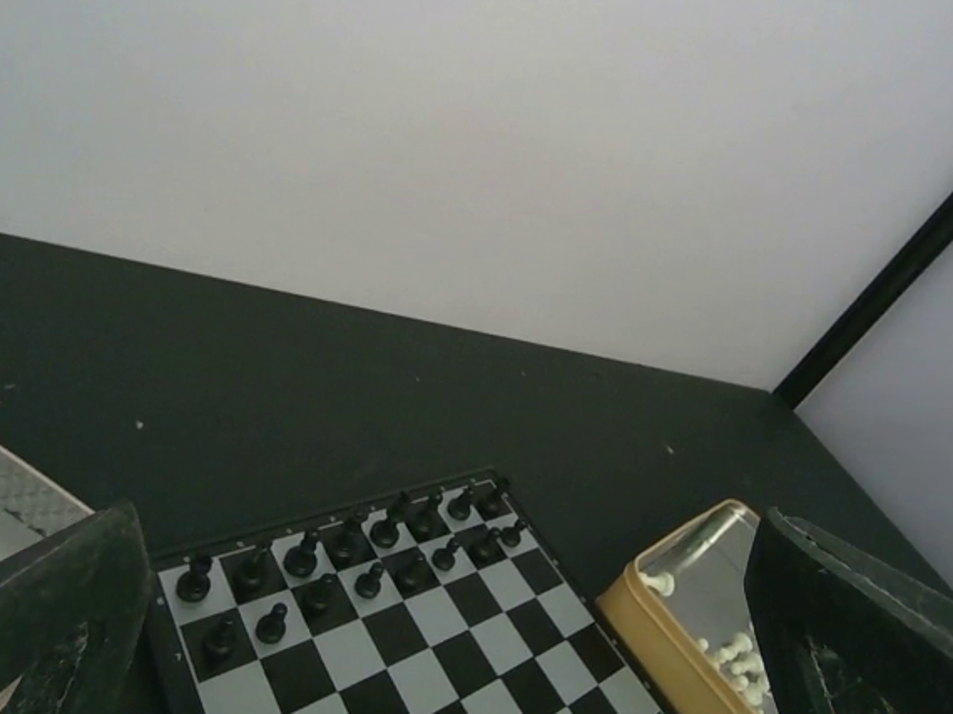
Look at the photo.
**How much space is there between your fingertips and the chessboard located at (422, 604), in centimeters? Answer in JSON.**
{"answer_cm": 33.6}

